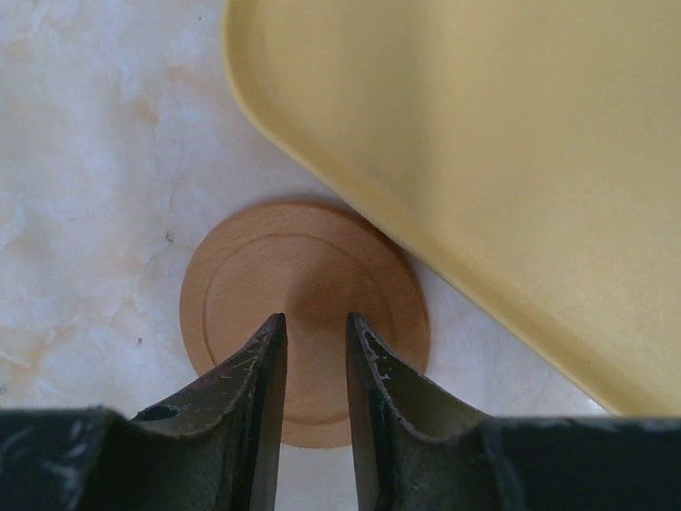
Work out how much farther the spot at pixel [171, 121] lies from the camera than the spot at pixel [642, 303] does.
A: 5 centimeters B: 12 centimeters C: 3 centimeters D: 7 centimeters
C
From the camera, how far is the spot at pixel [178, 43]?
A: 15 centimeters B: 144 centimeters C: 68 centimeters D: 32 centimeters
A
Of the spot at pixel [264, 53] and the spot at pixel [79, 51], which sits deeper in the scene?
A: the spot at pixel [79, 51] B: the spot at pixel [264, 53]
A
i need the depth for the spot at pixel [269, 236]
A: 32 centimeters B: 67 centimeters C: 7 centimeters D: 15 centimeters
D
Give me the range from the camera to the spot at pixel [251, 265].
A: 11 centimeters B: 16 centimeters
B
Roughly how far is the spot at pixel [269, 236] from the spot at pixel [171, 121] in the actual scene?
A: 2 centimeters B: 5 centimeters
B
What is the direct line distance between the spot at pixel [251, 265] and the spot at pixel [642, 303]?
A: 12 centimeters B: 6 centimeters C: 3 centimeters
A
